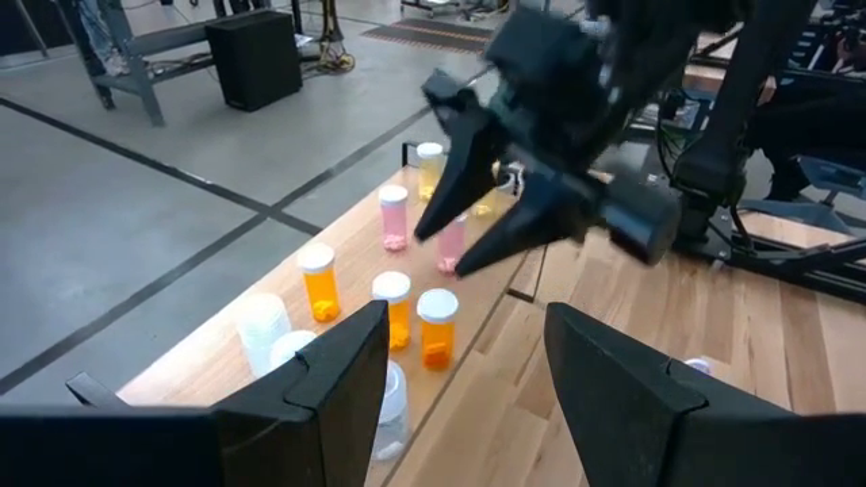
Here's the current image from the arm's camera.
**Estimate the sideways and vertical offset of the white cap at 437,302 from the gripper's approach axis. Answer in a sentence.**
Aligning the claw with the white cap at 437,302 in the end effector's frame takes 0.4in left and 3.2in down.

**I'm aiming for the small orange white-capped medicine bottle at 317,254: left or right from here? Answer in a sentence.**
To bring the tool in line with the small orange white-capped medicine bottle at 317,254, nudge it left.

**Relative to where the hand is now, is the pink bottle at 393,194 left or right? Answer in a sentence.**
The lateral correction needed for the pink bottle at 393,194 is to the left.

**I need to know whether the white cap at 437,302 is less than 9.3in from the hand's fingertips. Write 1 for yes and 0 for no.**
1

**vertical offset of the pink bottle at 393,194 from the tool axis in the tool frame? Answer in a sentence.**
For the arm to point straight at the pink bottle at 393,194, its up/down shift in the end effector's frame is 1.4in down.

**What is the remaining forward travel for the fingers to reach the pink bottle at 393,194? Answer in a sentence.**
To be level with the pink bottle at 393,194, the gripper must still advance 11.7in.

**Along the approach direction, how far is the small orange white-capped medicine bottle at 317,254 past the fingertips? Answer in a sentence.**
The remaining forward travel before the fingers are even with the small orange white-capped medicine bottle at 317,254 is 8.4in.

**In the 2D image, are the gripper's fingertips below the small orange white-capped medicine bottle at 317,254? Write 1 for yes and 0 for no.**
1.

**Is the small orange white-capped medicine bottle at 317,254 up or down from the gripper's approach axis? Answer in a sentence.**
For pointing at the small orange white-capped medicine bottle at 317,254, the required vertical shift in gripper coordinates is down.

